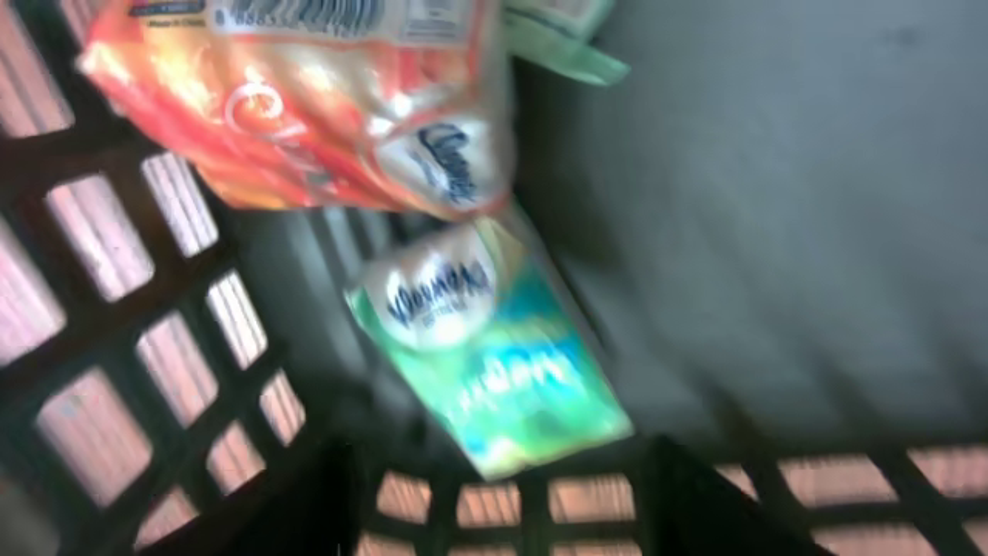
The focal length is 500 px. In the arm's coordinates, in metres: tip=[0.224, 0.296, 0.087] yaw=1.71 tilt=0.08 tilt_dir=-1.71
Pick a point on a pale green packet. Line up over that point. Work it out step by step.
Pale green packet: pixel (460, 303)
Where the gripper would land: (505, 345)
Offset right in the image ≈ -0.011 m
Offset up in the image ≈ 0.012 m
Image right, in the arm's axes = (cos(yaw), sin(yaw)) = (cos(1.71), sin(1.71)) = (-0.139, 0.990)
Image up, in the arm's axes = (-sin(yaw), cos(yaw)) = (-0.990, -0.139)
Move = offset right × image right + offset up × image up = -0.011 × (-0.139, 0.990) + 0.012 × (-0.990, -0.139) = (-0.010, -0.013) m
Target = tip + move = (0.224, 0.296) + (-0.010, -0.013) = (0.214, 0.283) m
Distance to move = √((-0.010)² + (-0.013)²) = 0.016 m
Lined up before the move (within 0.02 m)? 0.016 < 0.02, so yes
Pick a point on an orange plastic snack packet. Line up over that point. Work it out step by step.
Orange plastic snack packet: pixel (328, 101)
Where the gripper would land: (505, 345)
Offset right in the image ≈ -0.032 m
Offset up in the image ≈ 0.062 m
Image right, in the arm's axes = (cos(yaw), sin(yaw)) = (cos(1.71), sin(1.71)) = (-0.139, 0.990)
Image up, in the arm's axes = (-sin(yaw), cos(yaw)) = (-0.990, -0.139)
Move = offset right × image right + offset up × image up = -0.032 × (-0.139, 0.990) + 0.062 × (-0.990, -0.139) = (-0.057, -0.040) m
Target = tip + move = (0.224, 0.296) + (-0.057, -0.040) = (0.167, 0.256) m
Distance to move = √((-0.057)² + (-0.040)²) = 0.070 m
Lined up before the move (within 0.02 m)? 0.070 ≥ 0.02, so no
